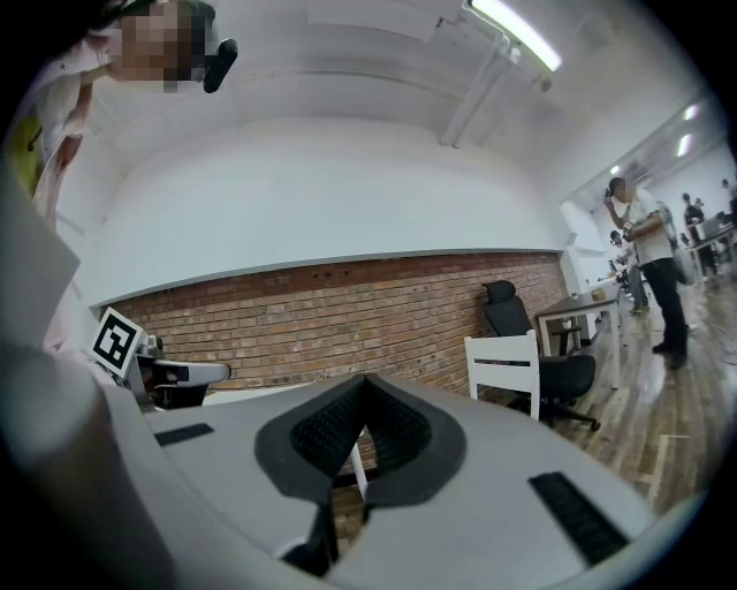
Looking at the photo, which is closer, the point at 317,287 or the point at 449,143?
the point at 317,287

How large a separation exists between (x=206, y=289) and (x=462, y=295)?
1786 millimetres

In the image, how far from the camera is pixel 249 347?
866 mm

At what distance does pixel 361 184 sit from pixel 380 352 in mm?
1138

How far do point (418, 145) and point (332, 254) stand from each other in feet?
4.934

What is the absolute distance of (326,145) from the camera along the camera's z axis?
1.177 metres

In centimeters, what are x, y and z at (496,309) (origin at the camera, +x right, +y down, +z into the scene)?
(89.9, 12.7, 105.7)

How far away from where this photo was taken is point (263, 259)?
0.878m

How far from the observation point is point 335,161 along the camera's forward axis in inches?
45.02

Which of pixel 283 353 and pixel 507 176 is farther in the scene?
pixel 507 176

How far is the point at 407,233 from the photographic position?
109.2cm

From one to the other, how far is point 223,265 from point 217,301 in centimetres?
25.0

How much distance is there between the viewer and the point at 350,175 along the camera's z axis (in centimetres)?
113.2

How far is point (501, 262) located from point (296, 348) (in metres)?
1.832

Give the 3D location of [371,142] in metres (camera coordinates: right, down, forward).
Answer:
(0.022, -1.347, 1.286)

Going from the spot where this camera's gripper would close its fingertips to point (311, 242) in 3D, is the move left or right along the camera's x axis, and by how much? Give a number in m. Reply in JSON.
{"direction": "left", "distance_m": 0.324}

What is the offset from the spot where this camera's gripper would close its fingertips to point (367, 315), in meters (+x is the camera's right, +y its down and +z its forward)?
(0.001, 0.092, 0.943)

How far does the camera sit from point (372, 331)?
3.381 ft

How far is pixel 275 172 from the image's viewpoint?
1.027m

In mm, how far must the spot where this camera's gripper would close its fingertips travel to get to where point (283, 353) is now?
974

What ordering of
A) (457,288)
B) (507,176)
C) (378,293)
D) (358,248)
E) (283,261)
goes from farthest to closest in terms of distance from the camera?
1. (507,176)
2. (457,288)
3. (378,293)
4. (358,248)
5. (283,261)

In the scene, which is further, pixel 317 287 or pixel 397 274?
pixel 397 274

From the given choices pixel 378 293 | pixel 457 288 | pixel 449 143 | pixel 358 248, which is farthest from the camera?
pixel 449 143

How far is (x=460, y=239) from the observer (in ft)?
3.866

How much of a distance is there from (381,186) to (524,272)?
65.23 inches

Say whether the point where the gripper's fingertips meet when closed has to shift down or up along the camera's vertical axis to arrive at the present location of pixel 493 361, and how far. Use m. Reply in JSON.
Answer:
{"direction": "down", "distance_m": 0.296}

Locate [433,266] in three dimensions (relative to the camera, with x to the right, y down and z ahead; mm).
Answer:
(475, -181, 1225)
